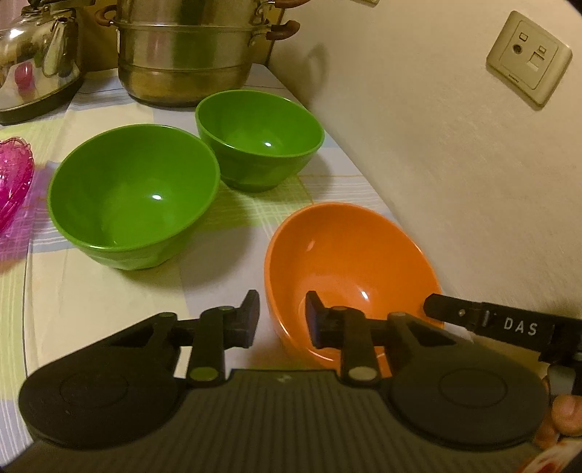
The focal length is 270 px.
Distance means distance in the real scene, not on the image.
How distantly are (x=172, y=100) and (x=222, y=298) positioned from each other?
1.088 feet

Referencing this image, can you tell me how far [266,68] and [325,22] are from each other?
0.770 ft

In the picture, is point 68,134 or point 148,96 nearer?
point 68,134

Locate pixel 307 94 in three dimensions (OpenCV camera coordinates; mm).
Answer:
(50, -287, 520)

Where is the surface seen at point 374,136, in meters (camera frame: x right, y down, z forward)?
(0.142, -0.146, 0.391)

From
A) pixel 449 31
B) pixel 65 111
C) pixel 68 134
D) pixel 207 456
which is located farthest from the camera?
pixel 65 111

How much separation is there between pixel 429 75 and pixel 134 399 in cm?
40.2

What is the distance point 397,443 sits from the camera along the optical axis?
0.04 metres

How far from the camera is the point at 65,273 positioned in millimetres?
196

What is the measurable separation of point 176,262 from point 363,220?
0.572 ft

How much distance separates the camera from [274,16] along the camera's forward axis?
1.736 ft

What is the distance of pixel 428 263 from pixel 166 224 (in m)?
0.24

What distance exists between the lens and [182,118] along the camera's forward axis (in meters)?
0.39

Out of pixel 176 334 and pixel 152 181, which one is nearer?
pixel 176 334

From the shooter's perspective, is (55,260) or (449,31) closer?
(55,260)

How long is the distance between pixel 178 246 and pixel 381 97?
35.5 cm

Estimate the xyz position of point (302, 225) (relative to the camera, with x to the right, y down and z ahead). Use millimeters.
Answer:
(15, -4, 210)

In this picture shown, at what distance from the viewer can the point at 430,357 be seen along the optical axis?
6.0 cm

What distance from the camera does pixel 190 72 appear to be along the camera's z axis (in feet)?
1.15

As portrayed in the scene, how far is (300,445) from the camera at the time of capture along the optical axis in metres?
0.04

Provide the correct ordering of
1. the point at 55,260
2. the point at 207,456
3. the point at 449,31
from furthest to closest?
the point at 449,31 > the point at 55,260 > the point at 207,456

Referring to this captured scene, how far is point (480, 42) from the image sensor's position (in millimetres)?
194

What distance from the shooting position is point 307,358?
144 mm
